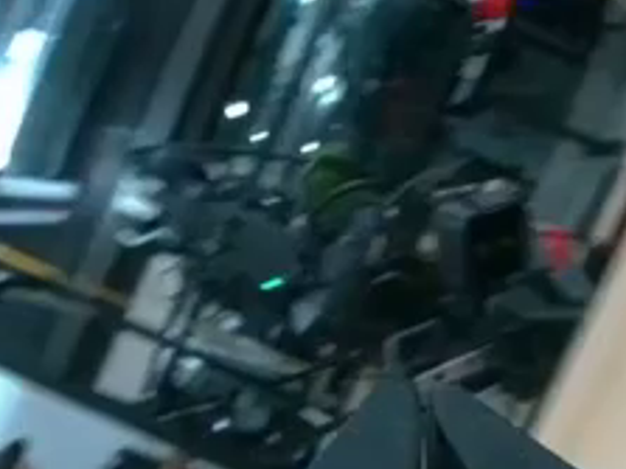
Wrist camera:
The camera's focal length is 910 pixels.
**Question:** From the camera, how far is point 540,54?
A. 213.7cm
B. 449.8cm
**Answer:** B

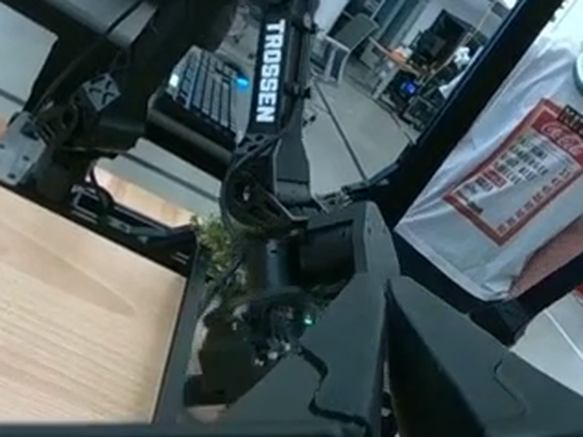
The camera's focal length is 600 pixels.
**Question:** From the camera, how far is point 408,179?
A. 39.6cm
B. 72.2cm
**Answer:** B

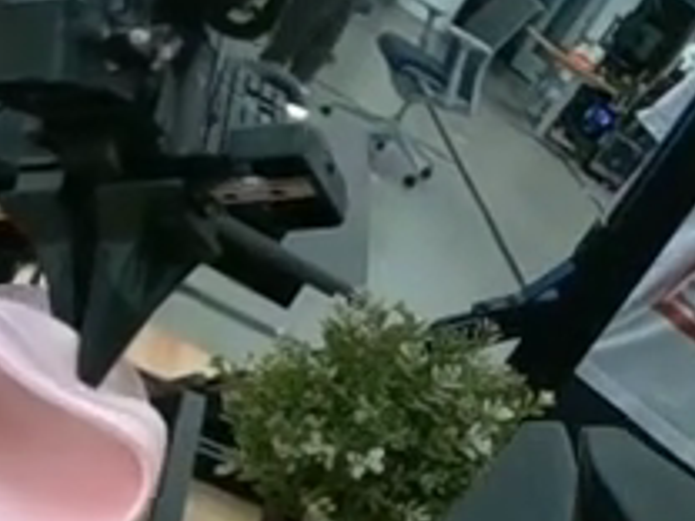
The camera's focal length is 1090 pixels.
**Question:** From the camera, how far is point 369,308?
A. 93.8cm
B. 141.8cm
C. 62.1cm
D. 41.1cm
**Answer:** C

